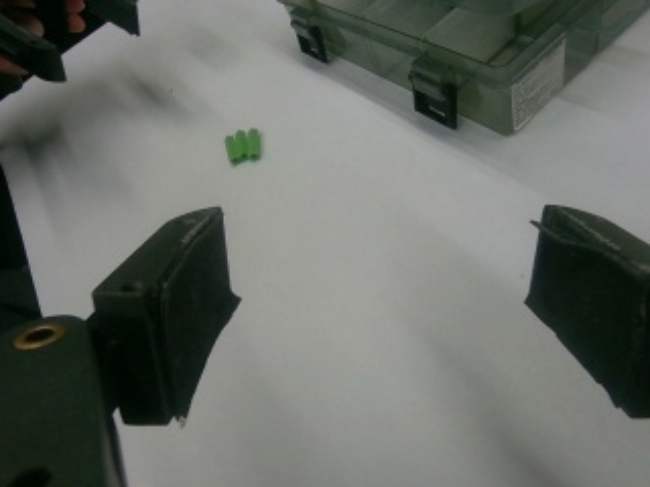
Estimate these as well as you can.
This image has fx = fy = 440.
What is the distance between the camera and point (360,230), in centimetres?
20.7 centimetres

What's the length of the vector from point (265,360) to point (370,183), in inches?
3.9 inches

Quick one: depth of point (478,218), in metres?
0.186 metres

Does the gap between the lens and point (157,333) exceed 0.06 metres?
Yes

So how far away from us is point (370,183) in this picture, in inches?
8.7 inches

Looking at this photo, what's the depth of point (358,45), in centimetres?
25.6 centimetres

